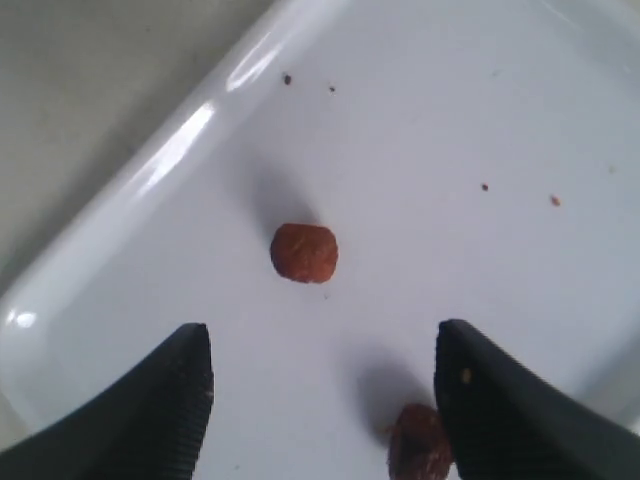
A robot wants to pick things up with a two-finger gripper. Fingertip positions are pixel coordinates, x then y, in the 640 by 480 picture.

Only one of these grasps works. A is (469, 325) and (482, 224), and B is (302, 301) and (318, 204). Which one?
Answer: B

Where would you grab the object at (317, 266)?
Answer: [[306, 308], [312, 197]]

